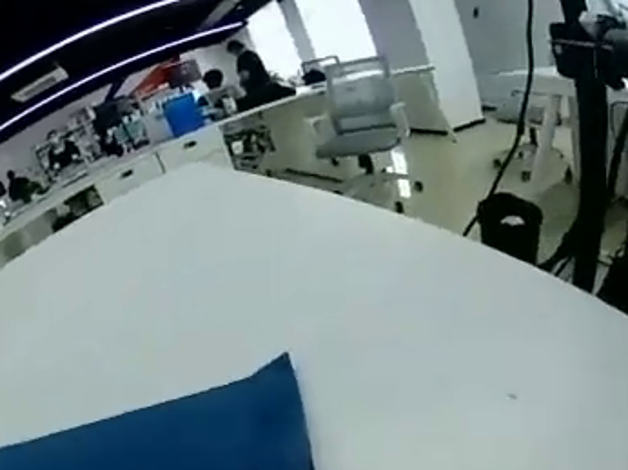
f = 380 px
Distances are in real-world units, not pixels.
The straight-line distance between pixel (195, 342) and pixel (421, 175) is 2.62 meters.
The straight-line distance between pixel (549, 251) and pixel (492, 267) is 1.61 meters.
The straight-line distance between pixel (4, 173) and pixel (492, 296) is 6.56 meters.
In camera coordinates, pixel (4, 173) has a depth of 4.53 meters.
